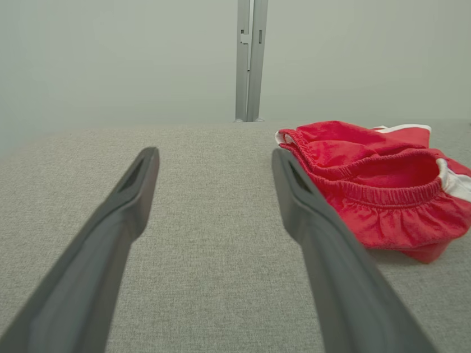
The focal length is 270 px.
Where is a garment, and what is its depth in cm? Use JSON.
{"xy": [400, 191], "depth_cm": 22.5}
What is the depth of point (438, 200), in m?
0.218
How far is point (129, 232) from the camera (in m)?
0.077
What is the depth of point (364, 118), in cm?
84.6
